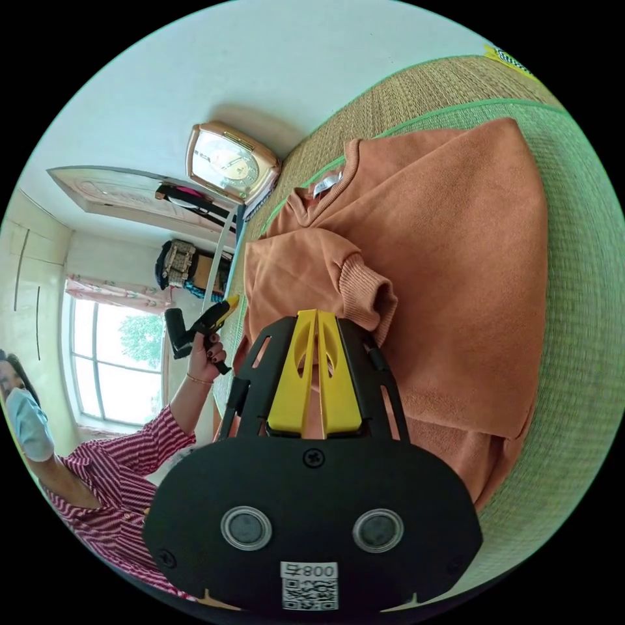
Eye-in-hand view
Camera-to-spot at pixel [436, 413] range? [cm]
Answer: 9.6 cm
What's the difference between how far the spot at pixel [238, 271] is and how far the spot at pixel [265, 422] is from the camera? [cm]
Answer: 58.9 cm
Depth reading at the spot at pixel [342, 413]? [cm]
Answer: 6.3 cm
